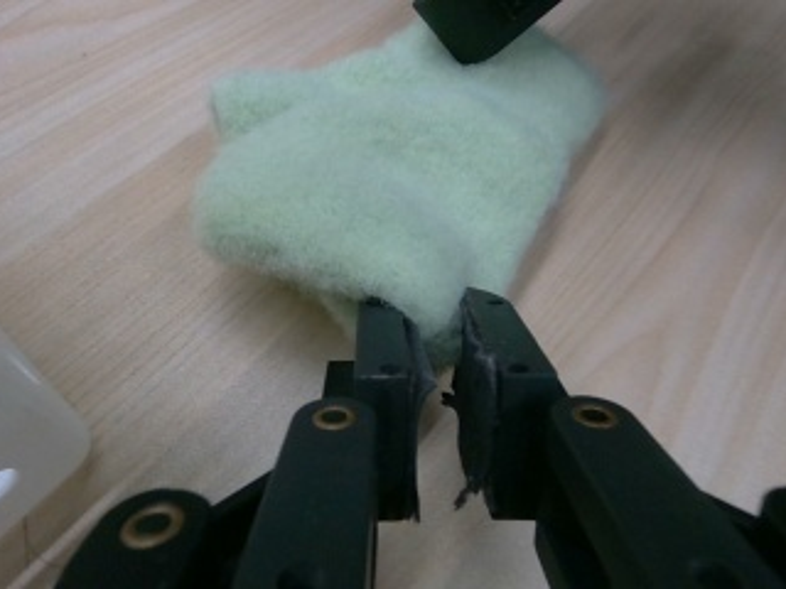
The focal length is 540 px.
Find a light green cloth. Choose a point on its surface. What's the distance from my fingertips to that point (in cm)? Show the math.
Where the fingertips would meet: pixel (433, 330), depth ≈ 11.4 cm
Light green cloth: pixel (386, 175), depth ≈ 10.2 cm
Ahead = object depth - fingertip depth = 10.2 - 11.4 = -1.2 cm
Right of the fingertips ≈ -1.0 cm
Down from the fingertips ≈ -3.0 cm
Distance = √(ahead² + right² + down²) = √((-1.2)² + (-1.0)² + (-3.0)²) = 3.4 cm
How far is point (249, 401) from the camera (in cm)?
11.5
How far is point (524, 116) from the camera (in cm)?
13.2
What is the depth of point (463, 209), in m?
0.108
